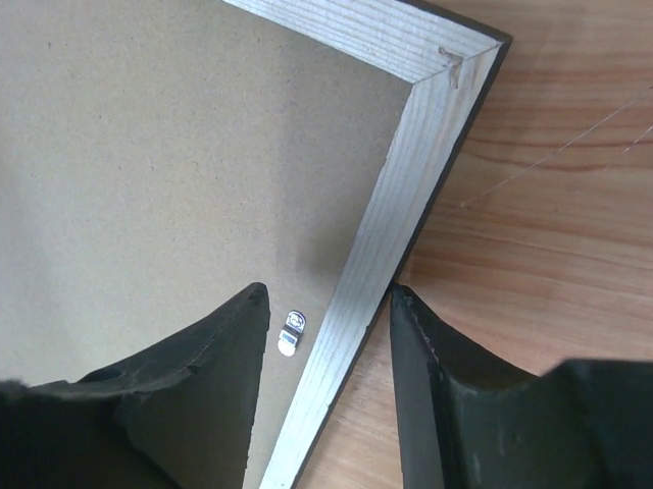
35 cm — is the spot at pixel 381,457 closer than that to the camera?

Yes

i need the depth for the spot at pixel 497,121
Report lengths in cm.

11.7 cm from the camera.

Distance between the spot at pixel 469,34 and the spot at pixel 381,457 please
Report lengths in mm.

Roughly 181 mm.

